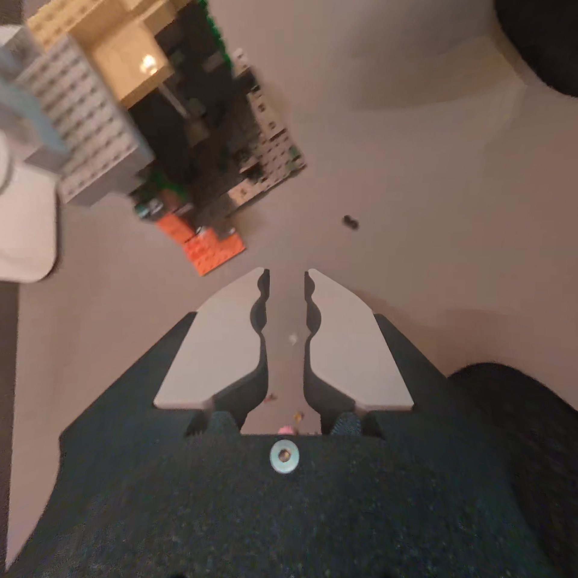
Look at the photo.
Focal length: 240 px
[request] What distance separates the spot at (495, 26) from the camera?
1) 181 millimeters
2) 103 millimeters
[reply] 1
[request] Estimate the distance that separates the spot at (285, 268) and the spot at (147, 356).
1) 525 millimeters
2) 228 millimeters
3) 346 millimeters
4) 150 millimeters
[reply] 4
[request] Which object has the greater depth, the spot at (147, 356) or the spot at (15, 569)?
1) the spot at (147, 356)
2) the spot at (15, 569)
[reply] 1
